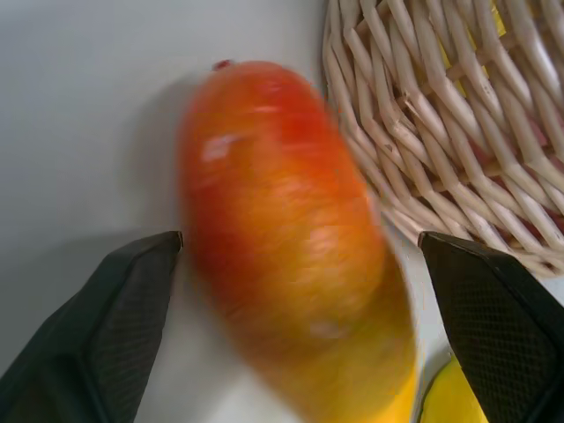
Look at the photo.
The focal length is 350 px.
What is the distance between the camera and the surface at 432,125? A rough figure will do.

5 inches

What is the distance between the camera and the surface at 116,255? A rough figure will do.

3 inches

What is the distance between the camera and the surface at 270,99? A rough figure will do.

3 inches

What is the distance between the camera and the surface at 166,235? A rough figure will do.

3 inches

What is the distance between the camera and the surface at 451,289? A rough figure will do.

3 inches

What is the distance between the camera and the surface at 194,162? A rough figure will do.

3 inches

